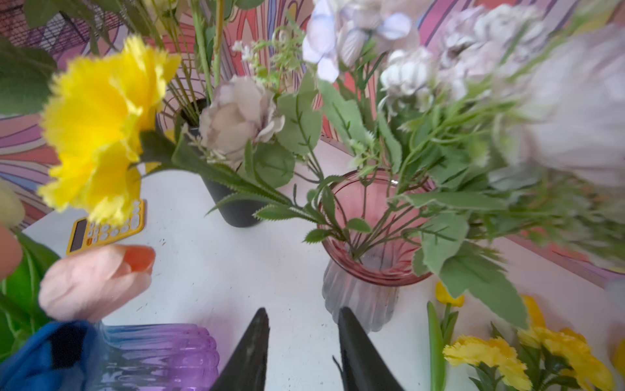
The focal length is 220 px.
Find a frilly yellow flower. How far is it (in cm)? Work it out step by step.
Pixel: (103, 106)
Endpoints: (74, 207), (121, 52)
Apparent span = √((121 - 74)² + (207 - 52)²) = 162 px
Actual span ≈ 5.4 cm
Distance from the camera = focal length · actual span / apparent span = 220 · 5.4 / 162 = 7.3 cm
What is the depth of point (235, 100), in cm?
14.5
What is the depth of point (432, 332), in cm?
28.2
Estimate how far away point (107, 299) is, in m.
0.10
